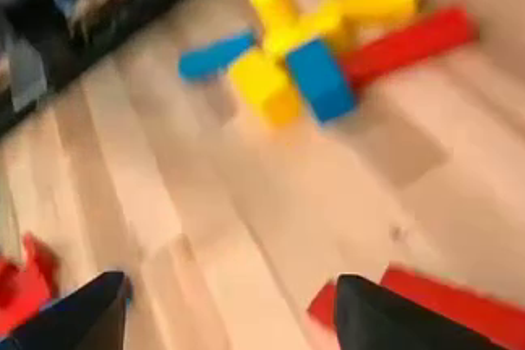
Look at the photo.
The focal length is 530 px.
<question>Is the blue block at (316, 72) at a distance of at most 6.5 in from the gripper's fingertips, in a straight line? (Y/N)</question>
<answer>N</answer>
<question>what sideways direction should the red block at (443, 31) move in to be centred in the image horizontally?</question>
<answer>Left</answer>
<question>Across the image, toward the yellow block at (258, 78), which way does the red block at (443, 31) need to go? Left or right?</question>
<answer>Left</answer>
